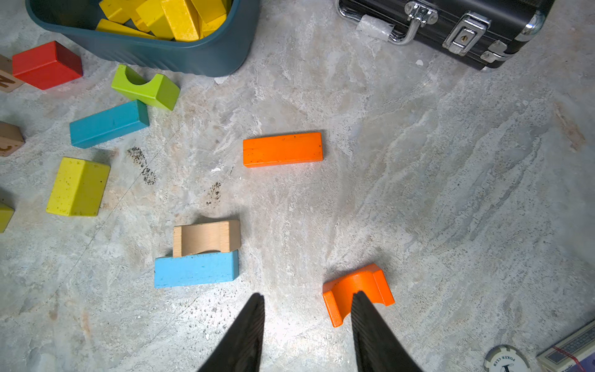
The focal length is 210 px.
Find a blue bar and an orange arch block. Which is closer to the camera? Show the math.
Blue bar: at (121, 120), depth ≈ 25.2 cm
Orange arch block: at (366, 279), depth ≈ 20.6 cm
Compare the depths: 20.6 < 25.2
Answer: orange arch block
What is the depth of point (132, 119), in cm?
25.1
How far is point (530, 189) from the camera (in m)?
0.227
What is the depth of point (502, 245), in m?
0.220
